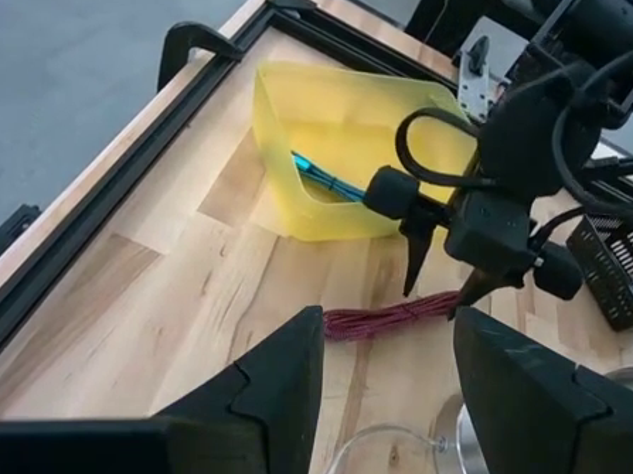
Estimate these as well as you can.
The camera is separated from pixel (53, 319) by 342 millimetres.
The camera is separated from pixel (276, 379) by 69 millimetres.
The camera is separated from pixel (201, 248) by 415 millimetres.
The camera is separated from pixel (160, 253) by 399 millimetres.
The camera is separated from pixel (63, 215) by 364 millimetres.
The camera is separated from pixel (456, 256) by 321 millimetres.
